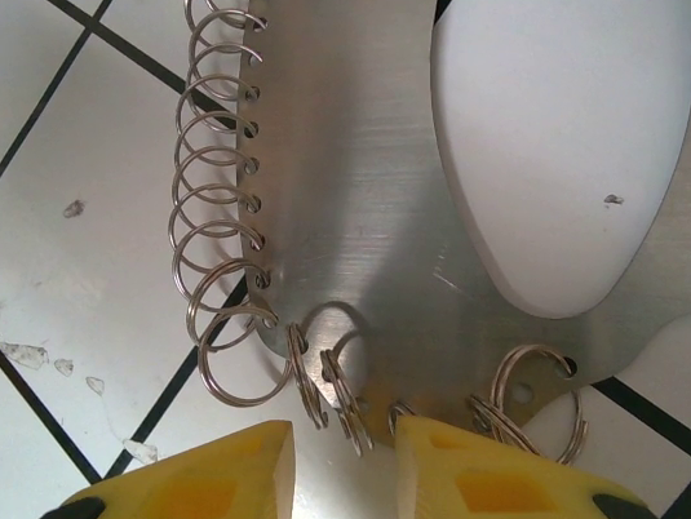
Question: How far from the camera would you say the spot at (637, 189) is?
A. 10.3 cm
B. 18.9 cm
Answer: A

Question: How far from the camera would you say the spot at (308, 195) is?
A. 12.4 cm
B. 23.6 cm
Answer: A

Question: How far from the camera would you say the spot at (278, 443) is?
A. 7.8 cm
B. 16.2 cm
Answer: A

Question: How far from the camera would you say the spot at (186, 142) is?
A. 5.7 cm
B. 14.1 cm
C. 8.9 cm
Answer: B

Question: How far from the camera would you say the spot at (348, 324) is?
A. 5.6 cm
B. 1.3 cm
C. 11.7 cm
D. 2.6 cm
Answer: C

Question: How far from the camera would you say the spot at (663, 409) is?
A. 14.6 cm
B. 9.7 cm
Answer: B

